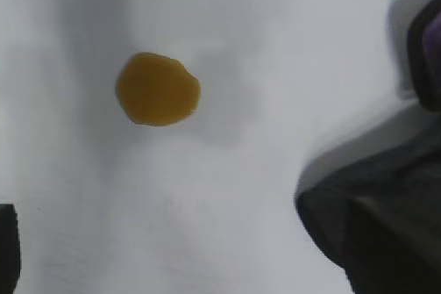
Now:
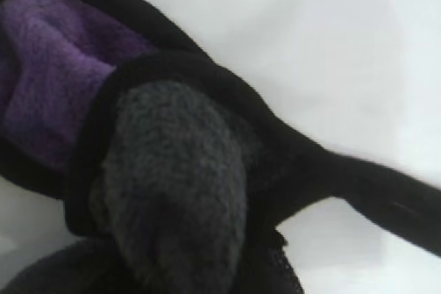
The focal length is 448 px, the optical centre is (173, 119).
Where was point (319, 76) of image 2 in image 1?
[285, 15]
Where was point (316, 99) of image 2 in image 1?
[283, 25]
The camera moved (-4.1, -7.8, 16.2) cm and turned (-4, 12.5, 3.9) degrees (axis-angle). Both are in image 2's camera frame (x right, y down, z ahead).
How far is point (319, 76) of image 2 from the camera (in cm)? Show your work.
Match in image 1: (285, 15)
Lens distortion: small
Corrected for the turn = (285, 15) rotated by (4, -12.5, -3.9) degrees = (178, -19)
Parallax in x = 178 − 319 = -141 px
Pixels from centre = 178 − 173 = 5 px
Depth = (focal length × move right − pixels from centre × move ahead) ÷ parallax = (448 × (-4.1) − 5 × 16.2) ÷ (-141) = (-1836.8 − 81) ÷ (-141) = -1917.8 ÷ (-141) = 13.6 cm
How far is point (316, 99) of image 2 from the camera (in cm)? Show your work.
Match in image 1: (283, 25)
Lens distortion: small
Corrected for the turn = (283, 25) rotated by (4, -12.5, -3.9) degrees = (177, -9)
Parallax in x = 177 − 316 = -139 px
Pixels from centre = 177 − 173 = 4 px
Depth = (focal length × move right − pixels from centre × move ahead) ÷ parallax = (448 × (-4.1) − 4 × 16.2) ÷ (-139) = (-1836.8 − 64.8) ÷ (-139) = -1901.6 ÷ (-139) = 13.7 cm
